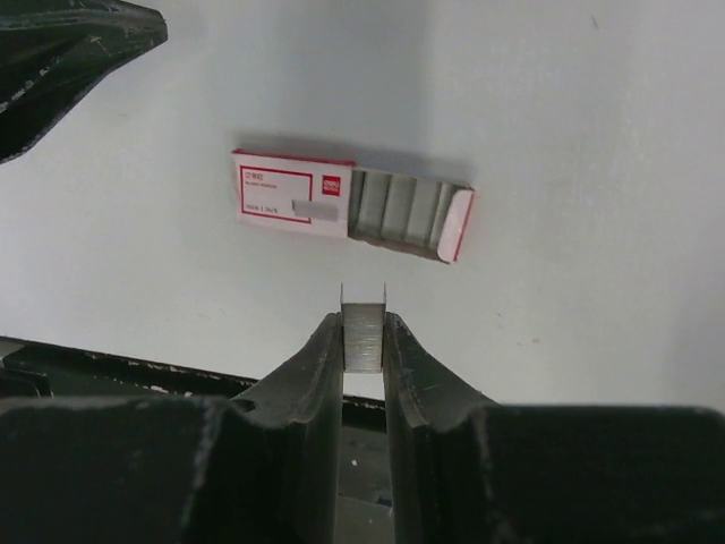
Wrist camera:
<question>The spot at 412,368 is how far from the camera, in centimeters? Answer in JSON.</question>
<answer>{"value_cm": 9.6}</answer>
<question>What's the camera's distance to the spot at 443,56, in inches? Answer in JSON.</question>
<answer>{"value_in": 8.2}</answer>
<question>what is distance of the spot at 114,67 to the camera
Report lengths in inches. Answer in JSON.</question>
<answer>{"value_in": 6.8}</answer>
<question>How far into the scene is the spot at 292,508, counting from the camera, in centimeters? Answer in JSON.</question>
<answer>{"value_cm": 6.0}</answer>
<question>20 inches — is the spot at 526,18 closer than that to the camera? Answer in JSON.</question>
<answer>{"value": true}</answer>
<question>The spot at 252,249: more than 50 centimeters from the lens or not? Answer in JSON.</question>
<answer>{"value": false}</answer>
